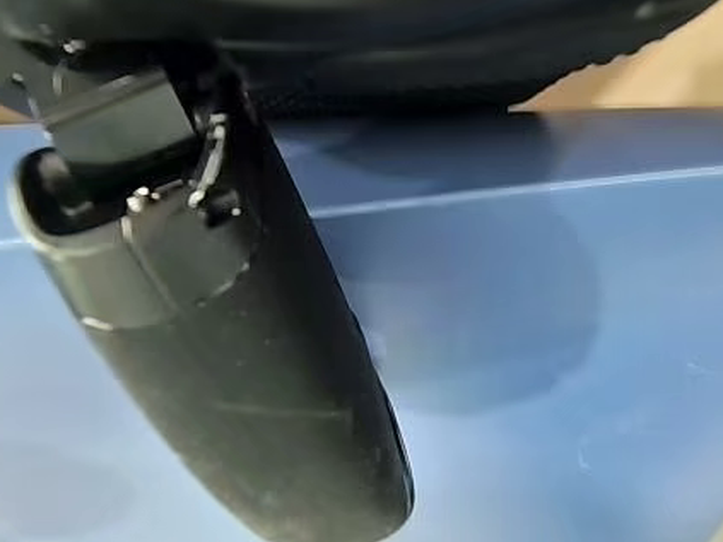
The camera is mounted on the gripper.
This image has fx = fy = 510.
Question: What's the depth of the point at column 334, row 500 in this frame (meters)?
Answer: about 0.079 m

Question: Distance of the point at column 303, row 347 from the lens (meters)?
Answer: about 0.064 m

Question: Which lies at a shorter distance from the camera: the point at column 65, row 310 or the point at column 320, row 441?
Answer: the point at column 320, row 441

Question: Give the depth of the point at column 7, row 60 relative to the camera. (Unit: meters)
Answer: about 0.056 m

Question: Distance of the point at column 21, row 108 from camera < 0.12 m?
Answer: yes

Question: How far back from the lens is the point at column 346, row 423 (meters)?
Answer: about 0.072 m

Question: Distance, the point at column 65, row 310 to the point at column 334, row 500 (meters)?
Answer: about 0.059 m

